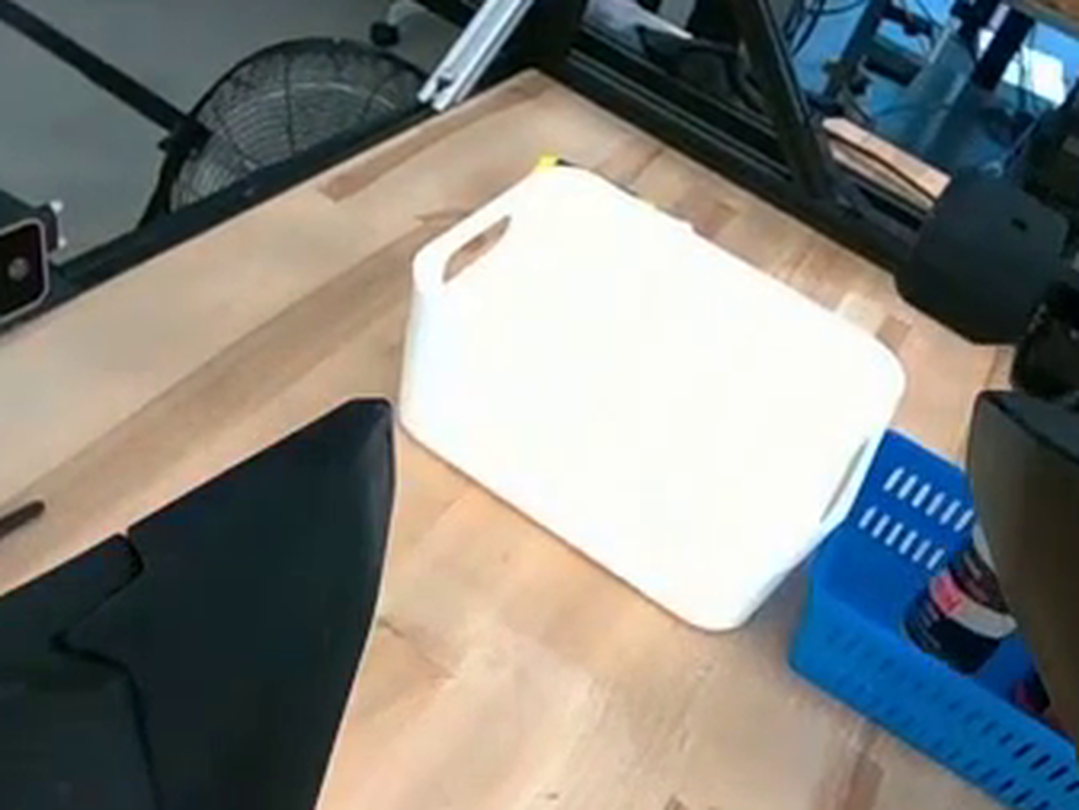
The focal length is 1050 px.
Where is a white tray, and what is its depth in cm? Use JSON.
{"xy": [632, 462], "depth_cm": 39.2}
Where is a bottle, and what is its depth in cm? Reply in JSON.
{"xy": [958, 619], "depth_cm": 37.5}
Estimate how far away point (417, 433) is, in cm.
44.6
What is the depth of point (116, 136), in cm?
191.0
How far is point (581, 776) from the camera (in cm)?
36.0
